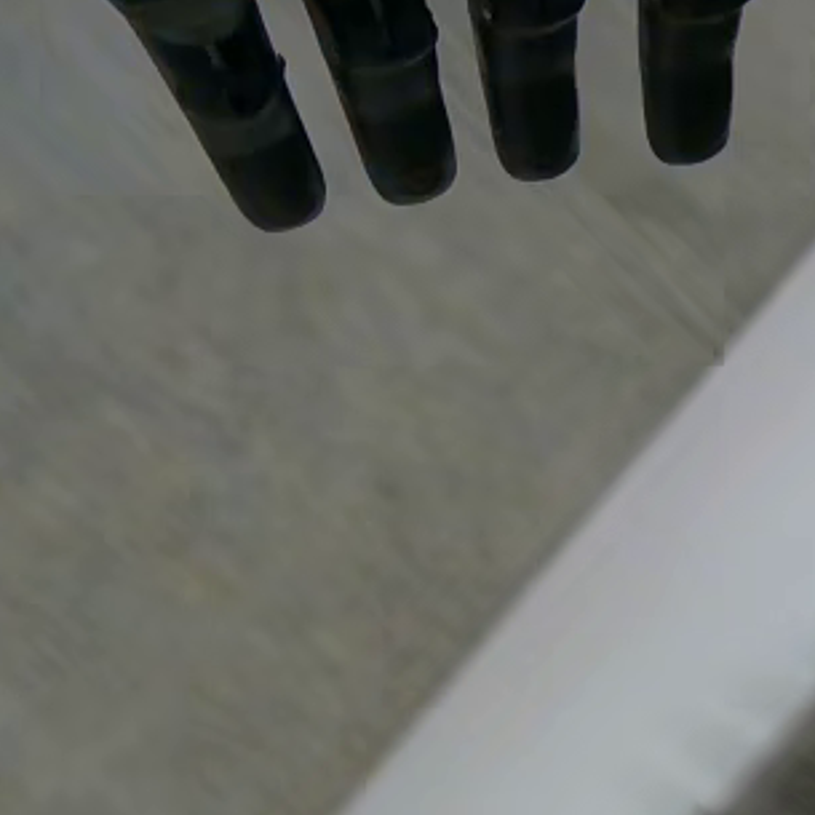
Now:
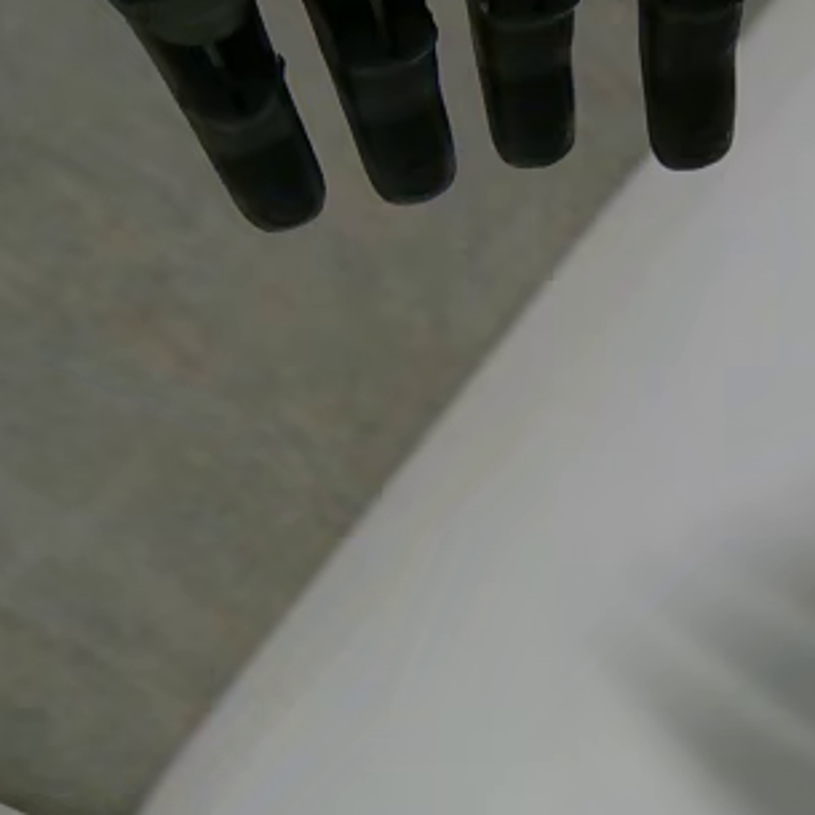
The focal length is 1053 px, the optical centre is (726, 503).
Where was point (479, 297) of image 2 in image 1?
[524, 523]
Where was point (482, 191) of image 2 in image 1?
[532, 417]
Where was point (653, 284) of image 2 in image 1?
[707, 528]
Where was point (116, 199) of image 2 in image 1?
[166, 427]
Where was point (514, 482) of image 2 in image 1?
[555, 741]
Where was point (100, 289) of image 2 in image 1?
[141, 517]
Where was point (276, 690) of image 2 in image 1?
out of view
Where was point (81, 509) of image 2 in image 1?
[98, 743]
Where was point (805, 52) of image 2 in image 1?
out of view
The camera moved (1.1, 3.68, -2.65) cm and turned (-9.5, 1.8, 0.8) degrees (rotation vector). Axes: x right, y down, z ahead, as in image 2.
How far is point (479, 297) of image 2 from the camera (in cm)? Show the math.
Match in image 1: (524, 523)
Lens distortion: small
Corrected for the turn = (524, 523) rotated by (9.5, -1.8, -0.8) degrees = (486, 350)
Shift in y = 350 − 297 = 53 px
Pixels from centre = 350 − 503 = -153 px
Depth = (focal length × move down − pixels from centre × move ahead) ÷ shift = (1053 × 3.68 − (-153) × (-2.65)) ÷ 53 = (3875.04 − 405.45) ÷ 53 = 3469.59 ÷ 53 = 65.5 cm
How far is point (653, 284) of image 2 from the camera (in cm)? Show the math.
Match in image 1: (707, 528)
Lens distortion: small
Corrected for the turn = (707, 528) rotated by (9.5, -1.8, -0.8) degrees = (673, 353)
Shift in y = 353 − 284 = 69 px
Pixels from centre = 353 − 503 = -150 px
Depth = (focal length × move down − pixels from centre × move ahead) ÷ shift = (1053 × 3.68 − (-150) × (-2.65)) ÷ 69 = (3875.04 − 397.5) ÷ 69 = 3477.54 ÷ 69 = 50.4 cm
